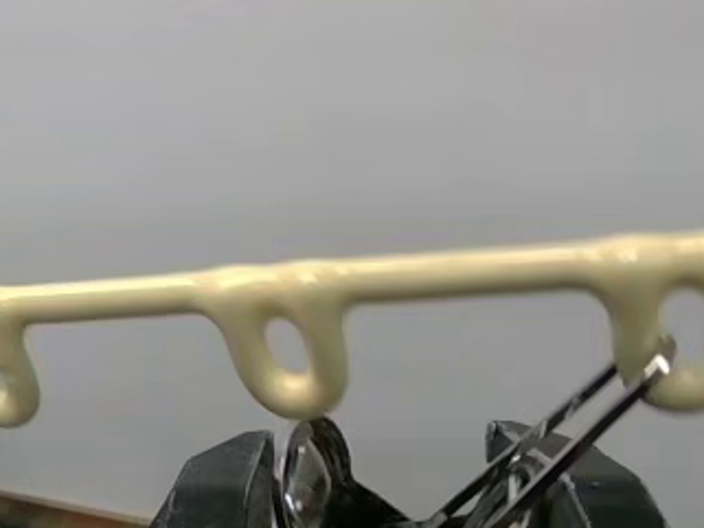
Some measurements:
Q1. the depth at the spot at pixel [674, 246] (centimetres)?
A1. Somewhere near 7.0 cm.

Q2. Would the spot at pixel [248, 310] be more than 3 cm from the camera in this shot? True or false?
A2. true

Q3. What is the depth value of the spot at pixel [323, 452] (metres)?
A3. Maybe 0.093 m.

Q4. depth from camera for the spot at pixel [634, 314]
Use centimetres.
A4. Depth: 7.1 cm.

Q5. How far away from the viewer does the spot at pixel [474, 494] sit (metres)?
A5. Depth: 0.093 m.

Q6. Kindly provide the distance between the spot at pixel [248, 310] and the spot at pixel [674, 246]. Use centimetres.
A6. Straight line: 3.4 cm.

